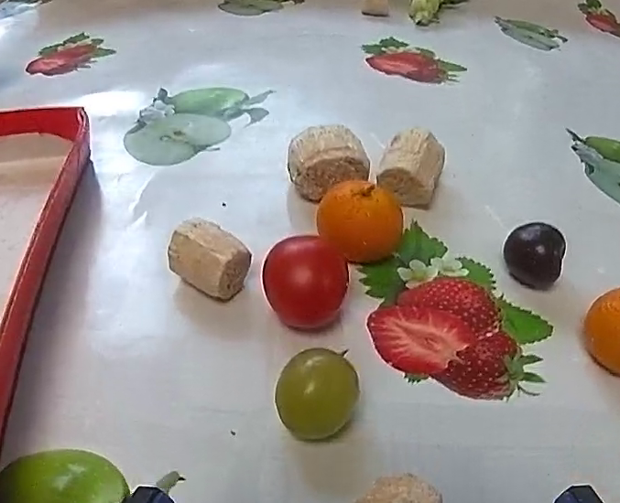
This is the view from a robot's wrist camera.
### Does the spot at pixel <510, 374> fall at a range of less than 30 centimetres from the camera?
yes

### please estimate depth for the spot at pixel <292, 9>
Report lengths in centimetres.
49.2 centimetres

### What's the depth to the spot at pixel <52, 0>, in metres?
0.528 metres

